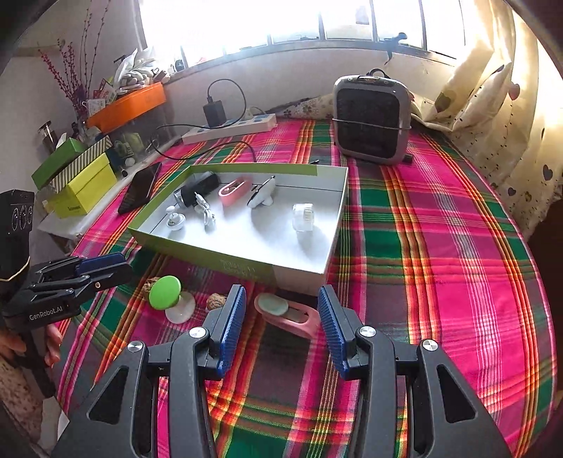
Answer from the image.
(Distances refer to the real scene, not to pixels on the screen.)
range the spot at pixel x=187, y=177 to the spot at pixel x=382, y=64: 52.9 cm.
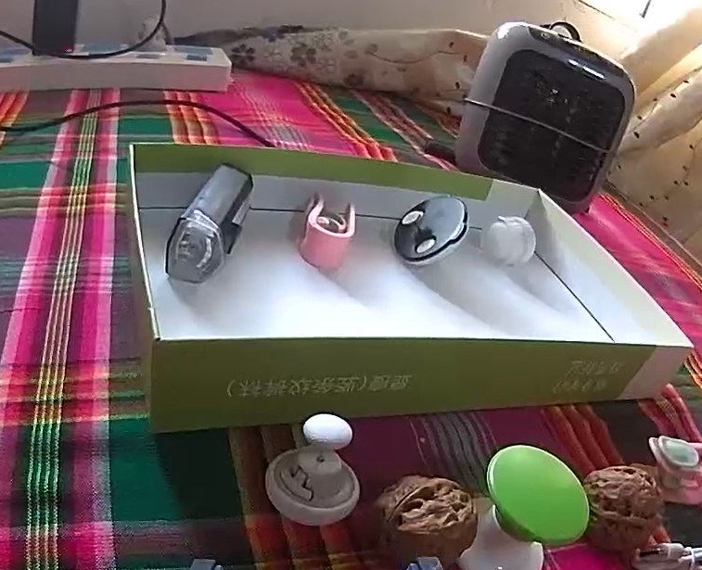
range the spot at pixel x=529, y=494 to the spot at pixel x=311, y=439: 6.1 cm.
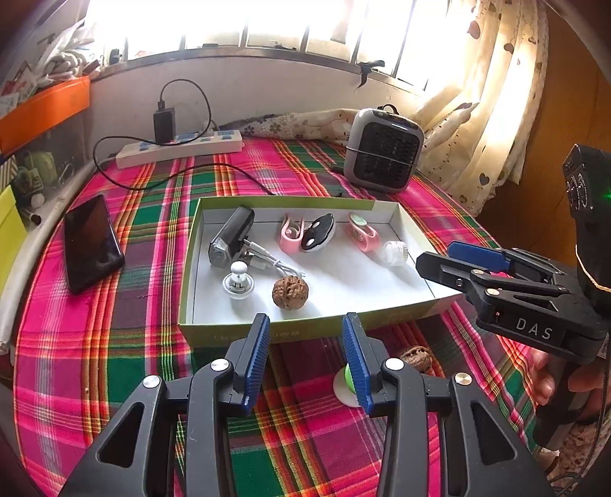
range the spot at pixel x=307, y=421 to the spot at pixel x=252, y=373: 8.8 cm.
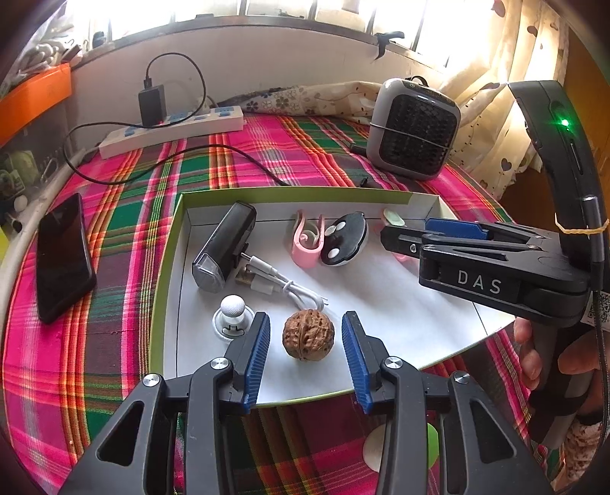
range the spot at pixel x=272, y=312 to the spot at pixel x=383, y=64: 58.3 cm.
